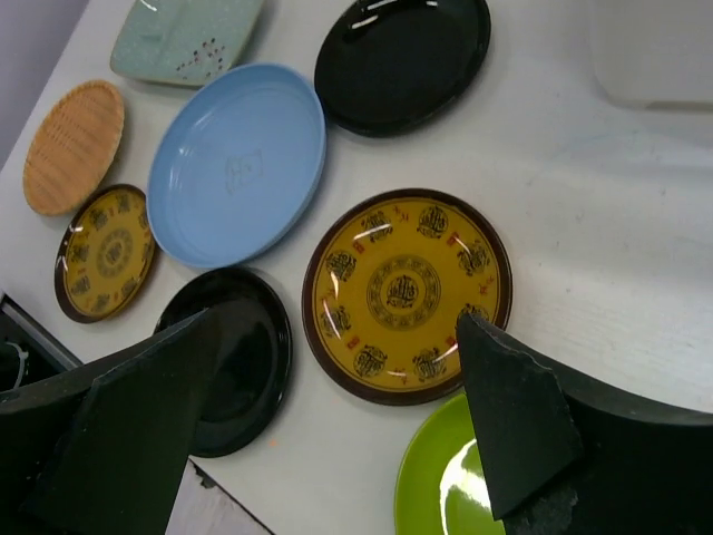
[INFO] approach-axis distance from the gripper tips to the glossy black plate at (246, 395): 61 mm
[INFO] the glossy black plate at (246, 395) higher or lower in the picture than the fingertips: lower
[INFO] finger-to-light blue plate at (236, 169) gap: 309 mm
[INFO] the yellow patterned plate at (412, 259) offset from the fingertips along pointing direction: 126 mm
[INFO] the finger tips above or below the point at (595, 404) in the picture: above
